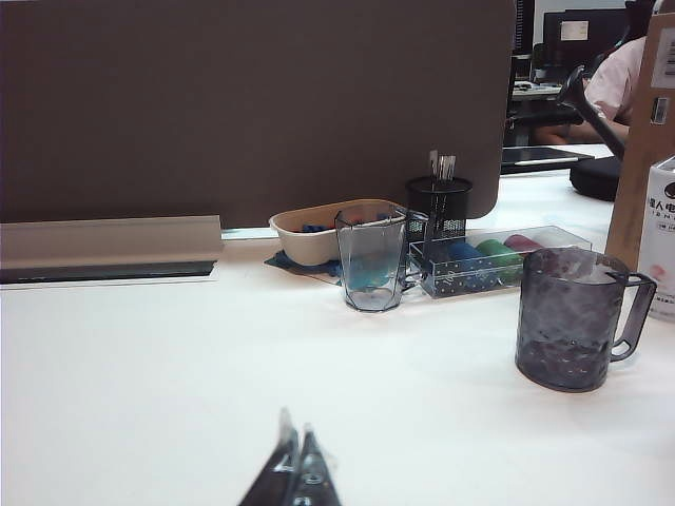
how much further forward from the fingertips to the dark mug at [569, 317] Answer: 22.9 cm
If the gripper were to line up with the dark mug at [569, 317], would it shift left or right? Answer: Right
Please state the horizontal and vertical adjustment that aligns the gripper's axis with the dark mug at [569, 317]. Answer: 17.7 cm right and 15.4 cm down
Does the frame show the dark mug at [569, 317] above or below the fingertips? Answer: Above
